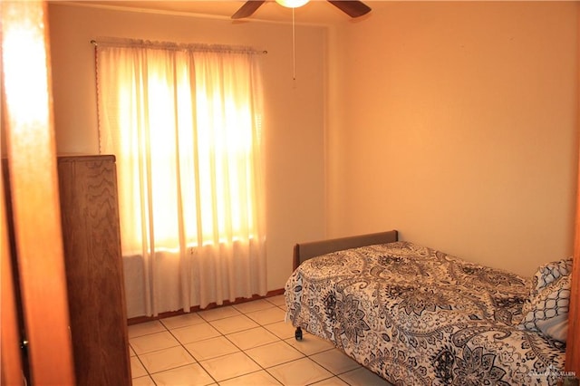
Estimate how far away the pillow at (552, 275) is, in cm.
227.1
